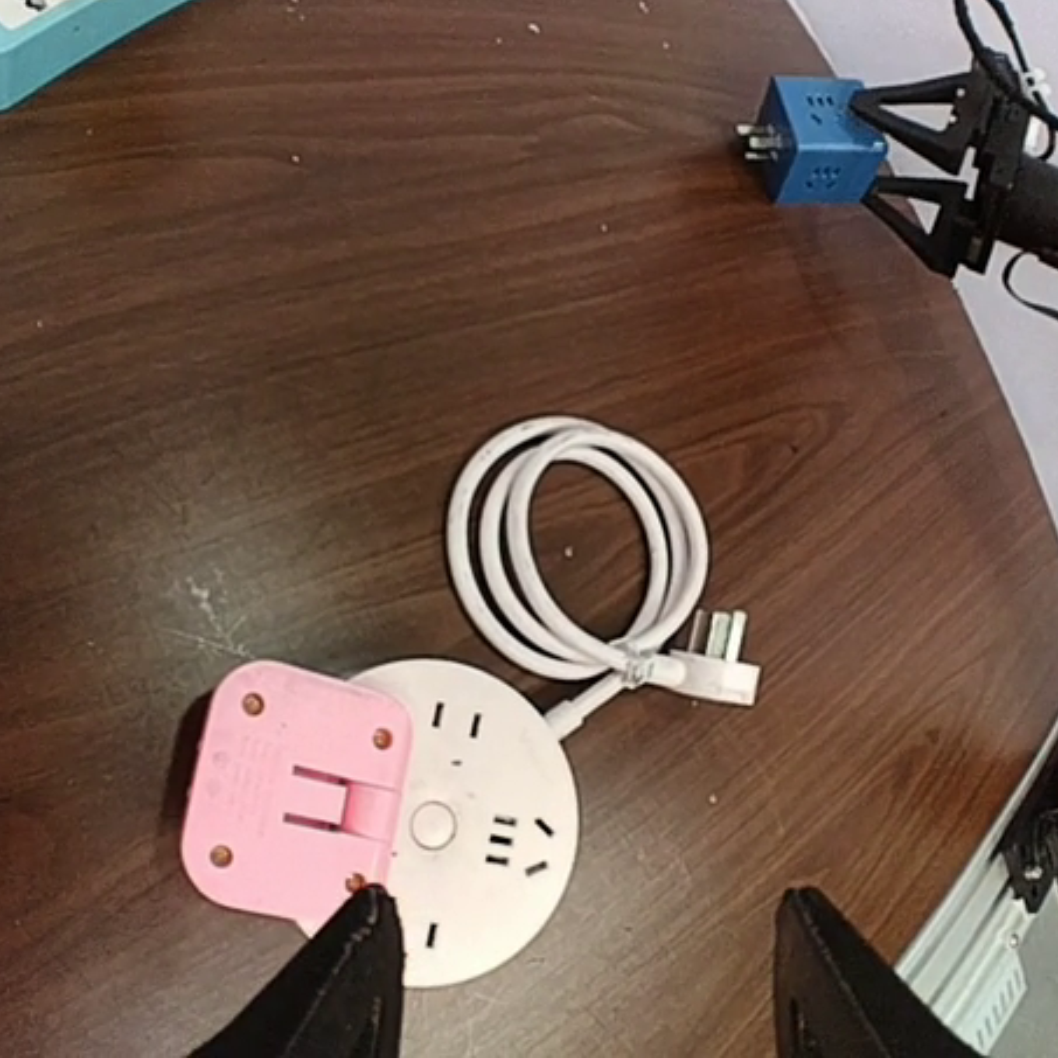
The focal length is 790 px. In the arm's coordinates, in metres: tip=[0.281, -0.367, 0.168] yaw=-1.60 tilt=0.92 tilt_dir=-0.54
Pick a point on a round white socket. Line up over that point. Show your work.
Round white socket: pixel (493, 837)
Going straight down, the gripper lands at: (345, 850)
Offset right in the picture ≈ 0.052 m
Offset up in the picture ≈ 0.004 m
Picture right, in the arm's axes = (cos(yaw), sin(yaw)) = (cos(-1.60), sin(-1.60)) = (-0.029, -1.000)
Picture up, in the arm's axes = (-sin(yaw), cos(yaw)) = (1.000, -0.029)
Move = offset right · picture right + offset up · picture up = 0.052 · (-0.029, -1.000) + 0.004 · (1.000, -0.029) = (0.002, -0.052) m
New position = tip + move = (0.281, -0.367) + (0.002, -0.052) = (0.283, -0.419) m
Distance to move = √(0.002² + (-0.052)²) = 0.052 m
Lined up already (within 0.02 m)? 0.052 ≥ 0.02, so no
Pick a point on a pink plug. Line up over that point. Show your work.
Pink plug: pixel (293, 783)
Going straight down, the gripper lands at: (345, 850)
Offset right in the picture ≈ -0.014 m
Offset up in the picture ≈ 0.017 m
Picture right, in the arm's axes = (cos(yaw), sin(yaw)) = (cos(-1.60), sin(-1.60)) = (-0.029, -1.000)
Picture up, in the arm's axes = (-sin(yaw), cos(yaw)) = (1.000, -0.029)
Move = offset right · picture right + offset up · picture up = -0.014 · (-0.029, -1.000) + 0.017 · (1.000, -0.029) = (0.017, 0.014) m
New position = tip + move = (0.281, -0.367) + (0.017, 0.014) = (0.298, -0.353) m
Distance to move = √(0.017² + 0.014²) = 0.022 m
Lined up already (within 0.02 m)? 0.022 ≥ 0.02, so no
